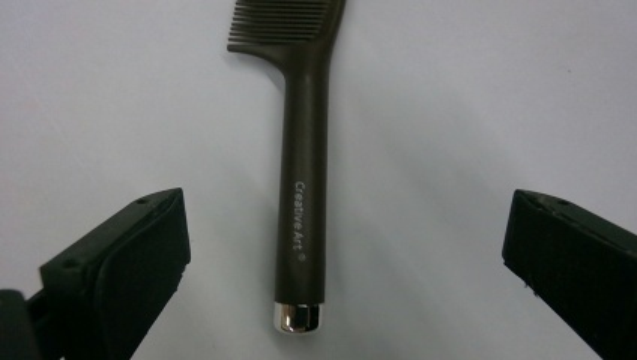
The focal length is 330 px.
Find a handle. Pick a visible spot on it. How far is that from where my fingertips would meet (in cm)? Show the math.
Where the fingertips would meet: pixel (343, 198), depth ≈ 11.2 cm
Handle: pixel (299, 288), depth ≈ 11.9 cm
Forward = object depth - fingertip depth = 11.9 - 11.2 = 0.7 cm
Right of the fingertips ≈ -1.5 cm
Down from the fingertips ≈ 3.3 cm
Straight-line distance = √(forward² + right² + down²) = √(0.7² + (-1.5)² + 3.3²) = 3.7 cm
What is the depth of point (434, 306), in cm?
13.8
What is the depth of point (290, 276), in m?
0.120
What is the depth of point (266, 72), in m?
0.148
